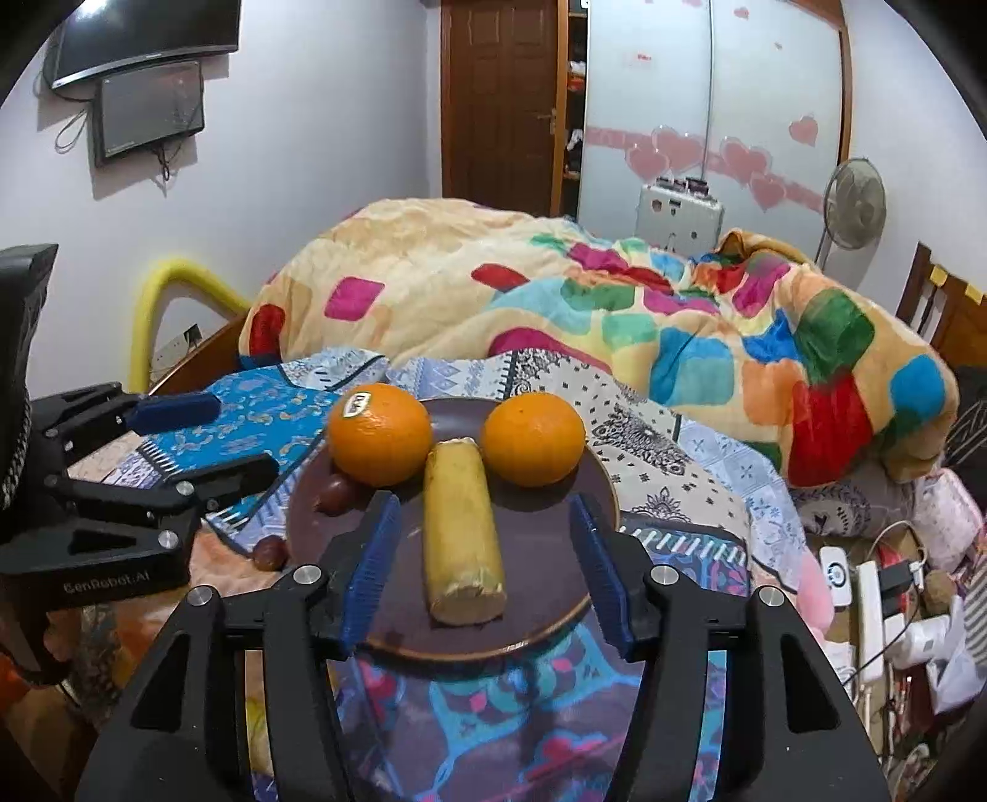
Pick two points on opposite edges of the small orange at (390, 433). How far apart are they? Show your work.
Physical span ≈ 6.2 cm
Endpoints: (329, 443), (431, 427)
Span in pixels = √((431 − 329)² + (443 − 427)²) = 103 px
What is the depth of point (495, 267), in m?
0.60
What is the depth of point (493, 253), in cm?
65.3
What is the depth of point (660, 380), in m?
0.43
